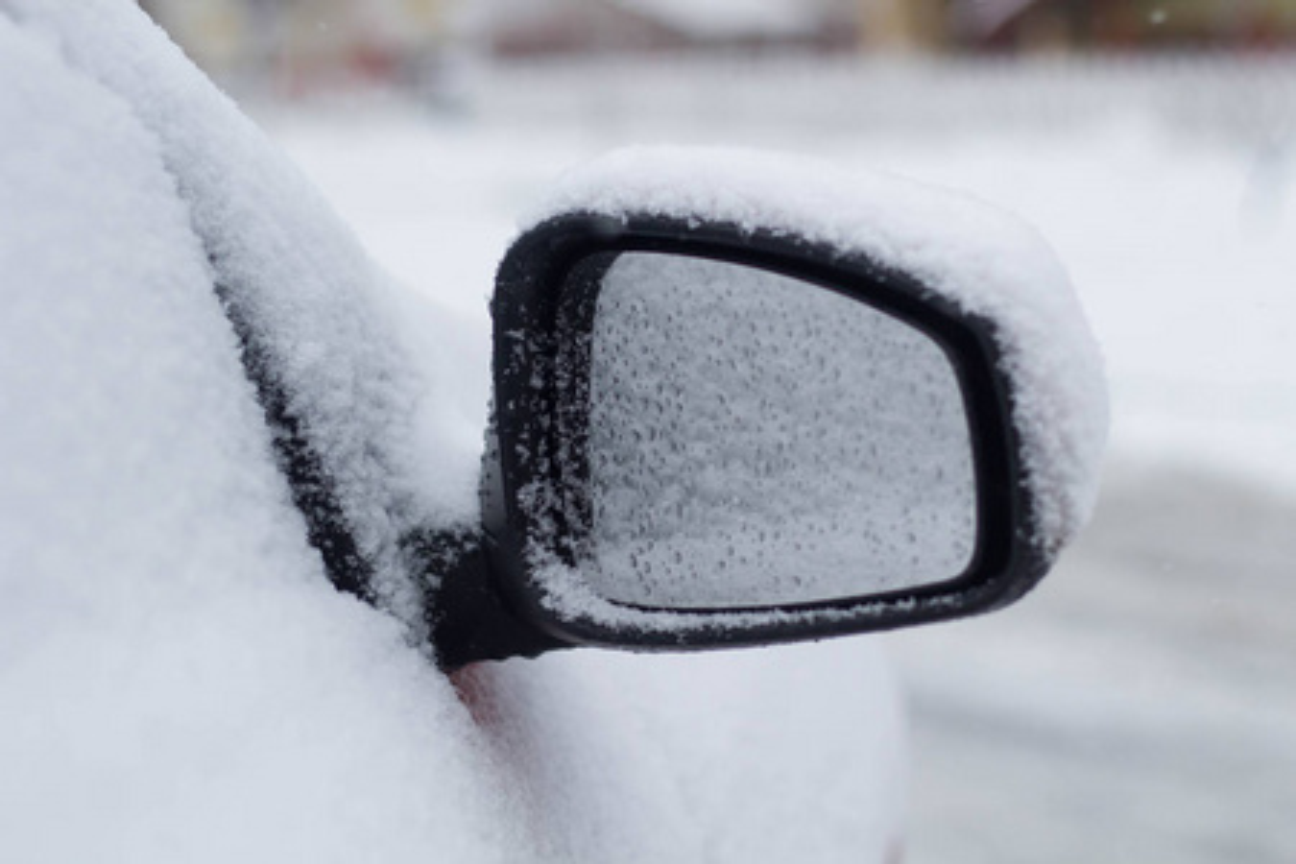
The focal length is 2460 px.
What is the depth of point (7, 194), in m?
0.921
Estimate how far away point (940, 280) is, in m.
0.882
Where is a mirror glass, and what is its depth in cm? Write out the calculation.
Pixel: (767, 442)
Edges: (591, 370), (974, 525)
Span in the image = √((974 - 591)² + (525 - 370)²) = 413 px
Actual span ≈ 16.3 cm
Depth = focal length · actual span / span in the image = 2460 · 16.3 / 413 = 97.1 cm
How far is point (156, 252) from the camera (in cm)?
95.4
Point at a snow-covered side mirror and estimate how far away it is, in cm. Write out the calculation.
Pixel: (770, 410)
Edges: (488, 462), (1092, 352)
Span in the image = √((1092 - 488)² + (462 - 352)²) = 614 px
Actual span ≈ 23.9 cm
Depth = focal length · actual span / span in the image = 2460 · 23.9 / 614 = 95.8 cm
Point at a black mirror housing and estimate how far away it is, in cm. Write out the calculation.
Pixel: (563, 436)
Edges: (488, 459), (1104, 413)
Span in the image = √((1104 - 488)² + (459 - 413)²) = 618 px
Actual span ≈ 23.6 cm
Depth = focal length · actual span / span in the image = 2460 · 23.6 / 618 = 93.9 cm
